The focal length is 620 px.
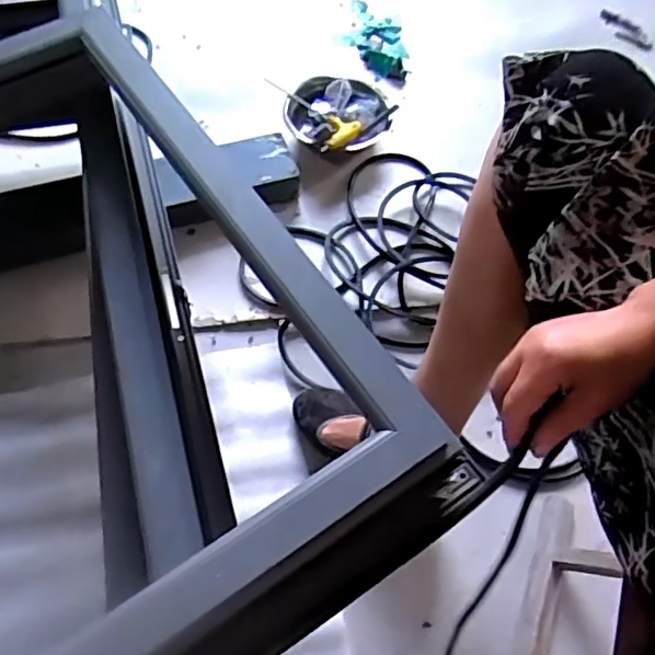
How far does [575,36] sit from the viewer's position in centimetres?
127.9

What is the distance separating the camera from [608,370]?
1.365ft

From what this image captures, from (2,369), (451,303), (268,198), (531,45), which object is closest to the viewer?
(451,303)

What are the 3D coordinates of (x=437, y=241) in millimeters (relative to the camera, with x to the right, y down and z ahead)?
(178, -139, 1005)

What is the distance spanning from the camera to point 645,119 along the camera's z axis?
1.565 feet

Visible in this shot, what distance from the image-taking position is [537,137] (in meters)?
0.520

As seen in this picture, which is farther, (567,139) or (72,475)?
(72,475)

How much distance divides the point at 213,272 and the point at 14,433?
36.2 cm

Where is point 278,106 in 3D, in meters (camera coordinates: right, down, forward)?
(-0.090, -0.406, 1.148)

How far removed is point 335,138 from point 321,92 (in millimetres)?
144

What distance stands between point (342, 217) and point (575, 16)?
0.705m

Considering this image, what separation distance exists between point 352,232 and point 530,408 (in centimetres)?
62.5

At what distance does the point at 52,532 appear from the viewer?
0.764 m

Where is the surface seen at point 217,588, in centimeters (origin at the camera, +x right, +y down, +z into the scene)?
(-6.3, 14.9, 34.8)

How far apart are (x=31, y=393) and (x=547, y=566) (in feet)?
2.339

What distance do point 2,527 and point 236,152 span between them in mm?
627

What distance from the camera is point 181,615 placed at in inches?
13.38

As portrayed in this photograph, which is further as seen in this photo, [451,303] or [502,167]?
[451,303]

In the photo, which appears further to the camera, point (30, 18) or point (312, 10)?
point (312, 10)

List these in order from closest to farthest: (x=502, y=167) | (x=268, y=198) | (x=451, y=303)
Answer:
(x=502, y=167), (x=451, y=303), (x=268, y=198)

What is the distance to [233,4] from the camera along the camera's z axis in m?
1.348

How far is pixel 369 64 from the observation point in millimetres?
1221

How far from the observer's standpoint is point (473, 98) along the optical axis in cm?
112.8
